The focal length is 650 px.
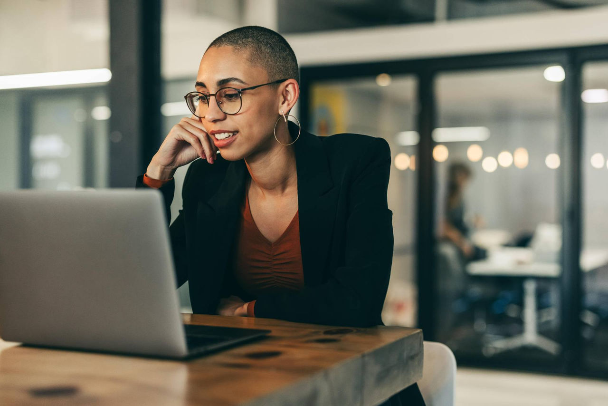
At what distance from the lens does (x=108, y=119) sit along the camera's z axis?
3021 mm

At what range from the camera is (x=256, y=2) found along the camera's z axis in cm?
481

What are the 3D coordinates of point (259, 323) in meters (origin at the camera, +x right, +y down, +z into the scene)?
(-0.08, 0.22, 1.20)

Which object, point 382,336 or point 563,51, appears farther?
point 563,51

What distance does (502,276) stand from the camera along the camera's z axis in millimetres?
5168

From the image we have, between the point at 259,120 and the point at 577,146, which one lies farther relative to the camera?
the point at 577,146

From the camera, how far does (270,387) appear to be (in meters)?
0.73

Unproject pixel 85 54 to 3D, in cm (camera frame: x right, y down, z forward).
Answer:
(-121, -82, 362)

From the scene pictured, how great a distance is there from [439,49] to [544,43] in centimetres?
75

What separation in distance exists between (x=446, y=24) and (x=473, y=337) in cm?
245

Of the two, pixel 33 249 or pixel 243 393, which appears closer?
pixel 243 393

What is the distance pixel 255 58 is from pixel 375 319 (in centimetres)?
70

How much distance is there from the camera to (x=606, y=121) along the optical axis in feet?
15.3

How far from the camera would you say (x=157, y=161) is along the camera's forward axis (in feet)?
5.38

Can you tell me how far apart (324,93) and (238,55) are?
3.98m

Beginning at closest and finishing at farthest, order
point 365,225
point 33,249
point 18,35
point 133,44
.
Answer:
point 33,249, point 365,225, point 133,44, point 18,35

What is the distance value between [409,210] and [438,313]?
0.85 metres

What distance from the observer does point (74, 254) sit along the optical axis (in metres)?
0.91

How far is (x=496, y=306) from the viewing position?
5.23 m

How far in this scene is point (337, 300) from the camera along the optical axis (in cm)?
123

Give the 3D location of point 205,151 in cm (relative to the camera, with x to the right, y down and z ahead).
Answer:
(-24, -13, 161)

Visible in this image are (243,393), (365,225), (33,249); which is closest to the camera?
(243,393)

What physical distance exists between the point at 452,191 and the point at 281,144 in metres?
3.69
